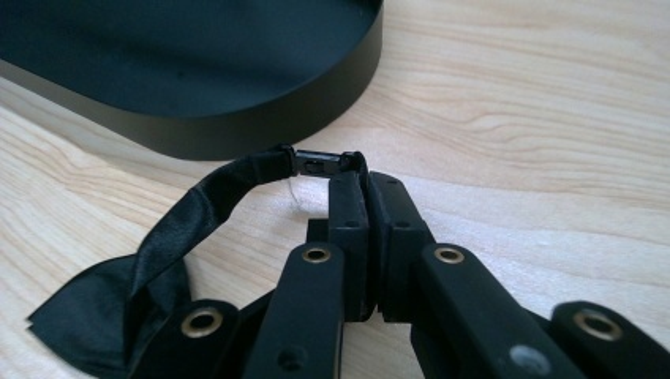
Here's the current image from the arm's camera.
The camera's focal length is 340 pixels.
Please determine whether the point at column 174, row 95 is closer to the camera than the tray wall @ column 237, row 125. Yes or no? No.
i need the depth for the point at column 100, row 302 10.3 cm.
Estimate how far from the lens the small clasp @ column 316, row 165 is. 14.0 cm.
